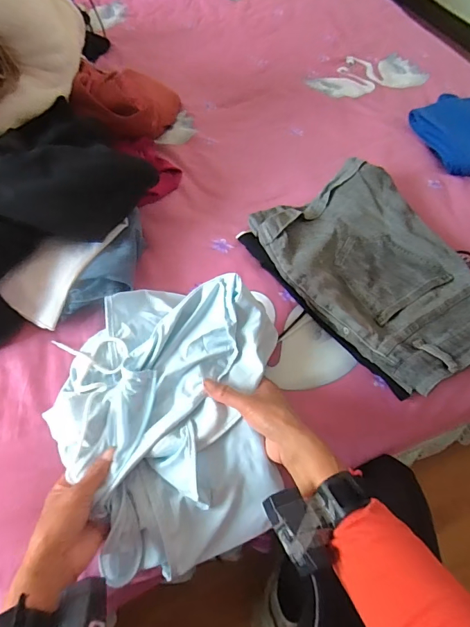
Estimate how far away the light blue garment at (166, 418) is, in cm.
46.8
